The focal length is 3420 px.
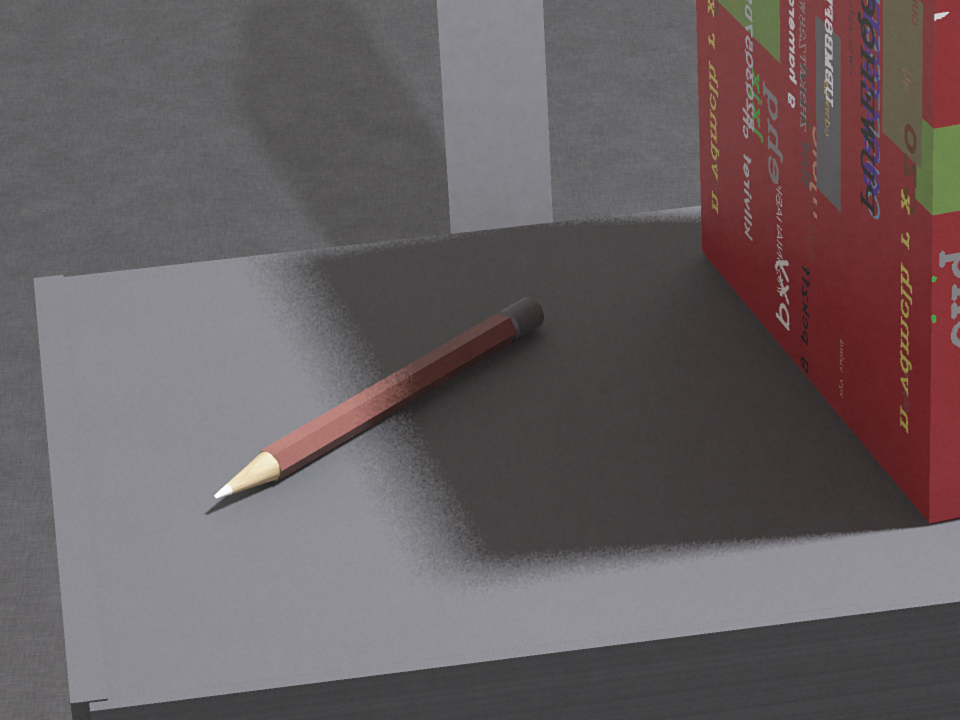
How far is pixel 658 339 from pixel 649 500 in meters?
0.085

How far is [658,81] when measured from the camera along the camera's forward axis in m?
4.705

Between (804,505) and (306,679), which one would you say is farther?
(804,505)

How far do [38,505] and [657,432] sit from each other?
9.639 feet

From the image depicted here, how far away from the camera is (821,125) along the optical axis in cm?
82.9

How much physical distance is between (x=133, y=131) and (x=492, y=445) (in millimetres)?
3837

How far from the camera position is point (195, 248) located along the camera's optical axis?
4.303 meters

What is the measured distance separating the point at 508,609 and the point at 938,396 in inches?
4.37

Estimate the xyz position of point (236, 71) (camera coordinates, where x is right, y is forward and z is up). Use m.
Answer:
(-0.343, 4.814, 0.406)

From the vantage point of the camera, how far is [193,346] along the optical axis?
0.907 metres

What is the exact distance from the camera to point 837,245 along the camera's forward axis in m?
0.833

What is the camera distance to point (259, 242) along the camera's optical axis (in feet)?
14.137

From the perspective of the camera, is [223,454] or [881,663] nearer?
[881,663]

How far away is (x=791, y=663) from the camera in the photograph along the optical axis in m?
0.775

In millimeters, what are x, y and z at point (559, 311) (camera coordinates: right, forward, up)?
(21, 915, 13)

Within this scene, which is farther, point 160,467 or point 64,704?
point 64,704

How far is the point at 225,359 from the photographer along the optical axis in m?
0.900
